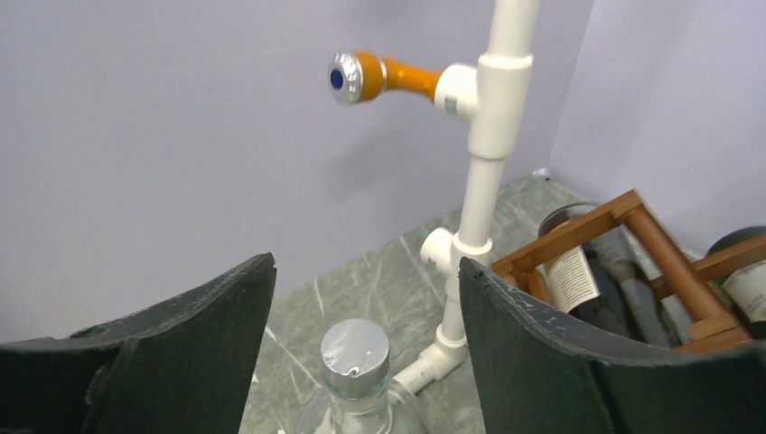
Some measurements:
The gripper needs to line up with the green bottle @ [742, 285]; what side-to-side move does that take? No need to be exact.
Right by 0.30 m
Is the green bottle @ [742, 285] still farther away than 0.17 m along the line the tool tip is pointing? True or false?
False
